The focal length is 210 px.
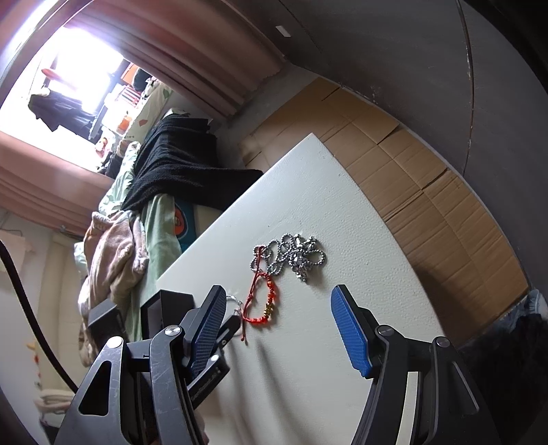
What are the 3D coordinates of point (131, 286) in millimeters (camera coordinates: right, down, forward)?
(-408, 143, 477)

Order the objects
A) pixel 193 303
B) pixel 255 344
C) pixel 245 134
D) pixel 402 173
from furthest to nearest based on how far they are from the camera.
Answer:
pixel 245 134 > pixel 402 173 > pixel 193 303 > pixel 255 344

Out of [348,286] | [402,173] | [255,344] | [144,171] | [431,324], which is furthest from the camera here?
[144,171]

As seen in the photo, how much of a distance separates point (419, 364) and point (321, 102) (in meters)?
1.095

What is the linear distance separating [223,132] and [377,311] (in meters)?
1.551

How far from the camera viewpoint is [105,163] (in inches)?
60.86

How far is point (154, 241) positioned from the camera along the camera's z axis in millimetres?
514

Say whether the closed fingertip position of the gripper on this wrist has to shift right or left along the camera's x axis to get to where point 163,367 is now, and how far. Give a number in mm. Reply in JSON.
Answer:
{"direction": "left", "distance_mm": 40}

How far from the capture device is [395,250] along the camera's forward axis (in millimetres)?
150

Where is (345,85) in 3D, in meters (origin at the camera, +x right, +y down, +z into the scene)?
(0.324, -0.717, 0.782)

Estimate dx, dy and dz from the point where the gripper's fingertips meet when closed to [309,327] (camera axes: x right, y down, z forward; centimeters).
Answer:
(2.8, 4.9, 5.1)

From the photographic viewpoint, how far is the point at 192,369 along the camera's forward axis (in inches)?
2.51

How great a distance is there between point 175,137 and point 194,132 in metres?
0.117

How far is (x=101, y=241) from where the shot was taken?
53.3 cm

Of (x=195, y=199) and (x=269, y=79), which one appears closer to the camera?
(x=195, y=199)

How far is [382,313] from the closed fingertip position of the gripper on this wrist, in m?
0.086

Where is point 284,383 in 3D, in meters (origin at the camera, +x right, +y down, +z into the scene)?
(0.007, 0.149, 0.175)

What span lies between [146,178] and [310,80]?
1.024 m

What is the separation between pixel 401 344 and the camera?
64mm

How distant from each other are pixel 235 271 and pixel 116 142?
7.264 feet

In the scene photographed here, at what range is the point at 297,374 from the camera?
0.171 metres

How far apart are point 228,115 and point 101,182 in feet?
4.040

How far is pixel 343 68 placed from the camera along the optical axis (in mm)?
637

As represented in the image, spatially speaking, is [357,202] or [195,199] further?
[195,199]

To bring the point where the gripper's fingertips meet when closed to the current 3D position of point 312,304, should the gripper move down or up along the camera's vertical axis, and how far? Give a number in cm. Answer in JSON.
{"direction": "down", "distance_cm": 2.7}

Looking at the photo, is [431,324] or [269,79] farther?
[269,79]

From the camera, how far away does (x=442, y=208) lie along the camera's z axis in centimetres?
45.8
